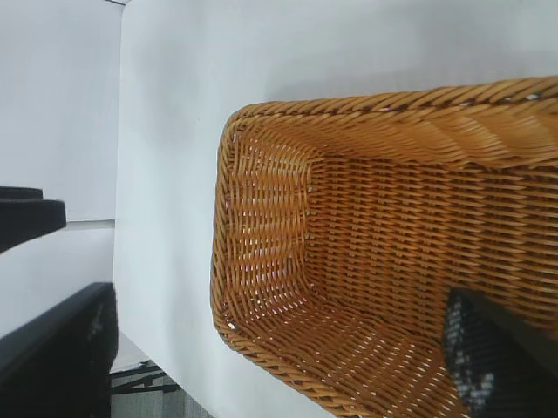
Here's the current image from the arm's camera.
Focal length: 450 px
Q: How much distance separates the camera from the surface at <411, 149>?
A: 288 mm.
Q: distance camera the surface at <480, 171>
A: 281 mm.
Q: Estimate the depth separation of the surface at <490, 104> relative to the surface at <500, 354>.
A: 102 mm.
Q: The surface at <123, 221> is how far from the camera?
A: 746 mm.
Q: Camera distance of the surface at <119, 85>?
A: 757 mm.
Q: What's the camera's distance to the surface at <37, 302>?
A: 760 mm.
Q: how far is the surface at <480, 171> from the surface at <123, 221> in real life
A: 608 mm.
